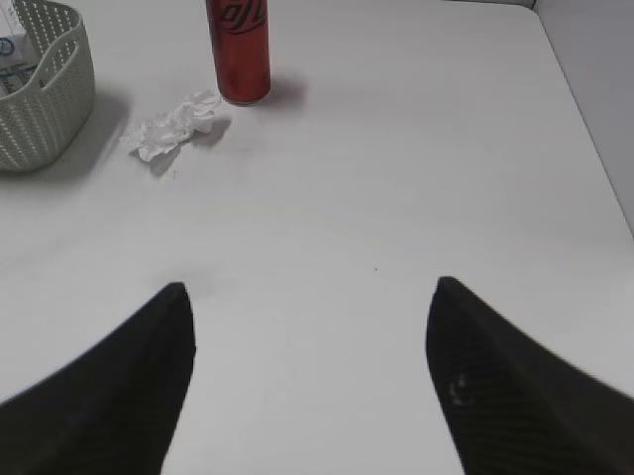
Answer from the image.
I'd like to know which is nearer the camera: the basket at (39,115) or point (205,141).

The basket at (39,115), I think.

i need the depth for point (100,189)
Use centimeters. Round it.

I'd say 42 cm.

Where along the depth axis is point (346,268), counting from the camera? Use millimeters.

Looks like 385 mm.

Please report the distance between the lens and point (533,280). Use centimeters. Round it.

Estimated at 39 cm.

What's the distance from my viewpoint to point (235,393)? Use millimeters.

323 mm from the camera.

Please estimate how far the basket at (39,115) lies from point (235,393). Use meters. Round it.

approx 0.26 m

